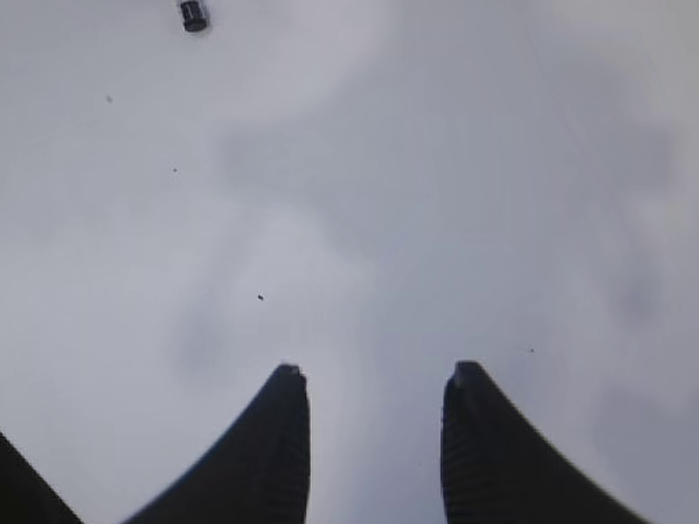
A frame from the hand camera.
1. How far into the scene is pixel (614, 352), counting from the camera?
About 24 centimetres
2. Estimate, in the real 3D scene, the distance from pixel (18, 223) to pixel (649, 370).
About 24 centimetres
3. What depth would a depth sensor at the camera report for pixel (550, 353)?
About 24 centimetres
4. Depth estimate for pixel (571, 512), please.
About 7 centimetres
5. Pixel (649, 370): less than 40 centimetres from camera? True or false?
True
6. Straight-line distance, pixel (554, 208) to pixel (550, 353)?
About 5 centimetres
7. Say the depth of pixel (18, 223).
About 26 centimetres
